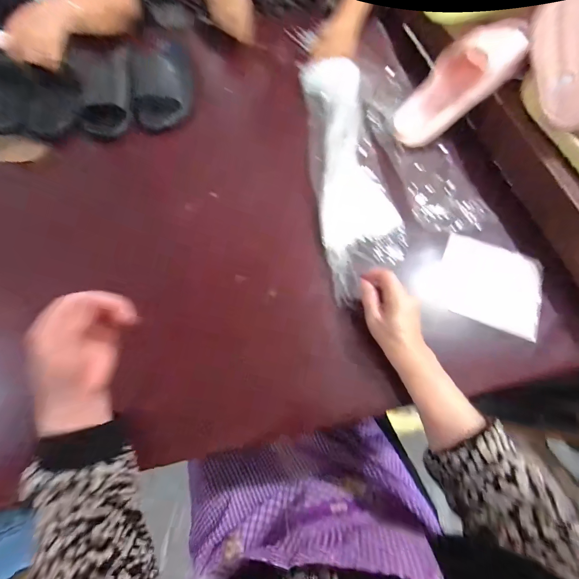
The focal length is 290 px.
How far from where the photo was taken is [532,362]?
16.51 inches

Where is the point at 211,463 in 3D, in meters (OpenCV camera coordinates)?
(-0.144, 0.321, 0.534)

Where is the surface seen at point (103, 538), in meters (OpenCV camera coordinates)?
(-0.182, 0.244, 0.284)

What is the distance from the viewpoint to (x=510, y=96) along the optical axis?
49.8cm

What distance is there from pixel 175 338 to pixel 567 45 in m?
0.92

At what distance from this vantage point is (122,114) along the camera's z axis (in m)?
0.57

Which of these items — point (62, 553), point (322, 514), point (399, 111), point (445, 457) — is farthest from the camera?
point (399, 111)

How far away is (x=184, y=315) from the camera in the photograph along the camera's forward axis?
2.432 ft

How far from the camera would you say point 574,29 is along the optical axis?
1.441 feet

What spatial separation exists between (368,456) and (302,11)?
120.2cm

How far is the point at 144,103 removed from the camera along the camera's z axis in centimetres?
58.2

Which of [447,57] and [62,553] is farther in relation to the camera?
[447,57]

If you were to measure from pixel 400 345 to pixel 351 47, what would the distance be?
736mm

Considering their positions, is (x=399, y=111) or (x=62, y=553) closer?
(x=62, y=553)

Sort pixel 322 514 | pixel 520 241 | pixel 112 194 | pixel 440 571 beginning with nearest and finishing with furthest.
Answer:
pixel 440 571 → pixel 322 514 → pixel 520 241 → pixel 112 194

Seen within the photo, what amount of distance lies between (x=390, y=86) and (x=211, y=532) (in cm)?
87.9

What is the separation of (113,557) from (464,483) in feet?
1.21

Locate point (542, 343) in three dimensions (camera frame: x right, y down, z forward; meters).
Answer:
(0.364, 0.078, 0.417)

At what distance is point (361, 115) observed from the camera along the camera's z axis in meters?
0.58

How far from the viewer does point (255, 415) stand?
22.03 inches

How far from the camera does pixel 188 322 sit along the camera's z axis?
29.02 inches

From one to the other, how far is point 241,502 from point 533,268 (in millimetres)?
597

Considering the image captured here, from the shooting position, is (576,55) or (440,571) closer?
(440,571)
